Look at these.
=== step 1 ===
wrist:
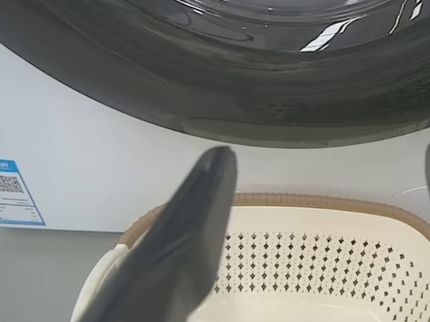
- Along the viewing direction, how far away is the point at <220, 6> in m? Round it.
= 0.37
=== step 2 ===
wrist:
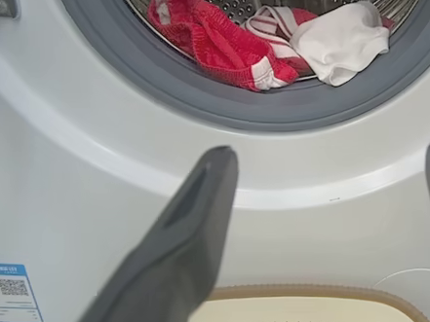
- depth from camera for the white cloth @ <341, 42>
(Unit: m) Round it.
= 0.46
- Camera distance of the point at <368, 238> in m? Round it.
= 0.50
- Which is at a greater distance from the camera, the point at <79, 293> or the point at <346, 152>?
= point at <79, 293>
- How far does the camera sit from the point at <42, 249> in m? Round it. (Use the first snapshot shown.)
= 0.62
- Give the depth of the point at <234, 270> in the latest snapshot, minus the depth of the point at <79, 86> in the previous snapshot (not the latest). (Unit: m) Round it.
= 0.15
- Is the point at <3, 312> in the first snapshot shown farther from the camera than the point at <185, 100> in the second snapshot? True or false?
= True.
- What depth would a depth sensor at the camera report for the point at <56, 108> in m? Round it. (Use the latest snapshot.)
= 0.46
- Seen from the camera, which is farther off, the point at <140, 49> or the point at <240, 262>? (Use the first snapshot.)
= point at <240, 262>
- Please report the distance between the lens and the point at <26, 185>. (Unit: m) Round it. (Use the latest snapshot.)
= 0.49
